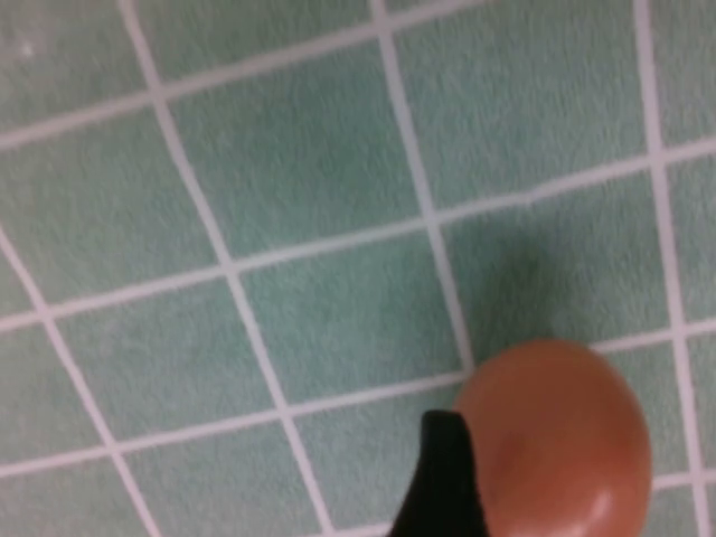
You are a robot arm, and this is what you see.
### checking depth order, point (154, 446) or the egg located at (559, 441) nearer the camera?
egg located at (559, 441)

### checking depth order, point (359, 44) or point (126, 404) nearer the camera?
point (359, 44)

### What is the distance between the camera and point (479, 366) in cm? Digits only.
18.0

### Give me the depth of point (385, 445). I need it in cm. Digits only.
19.0

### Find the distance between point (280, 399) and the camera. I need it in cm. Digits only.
18.7

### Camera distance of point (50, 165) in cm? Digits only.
16.6

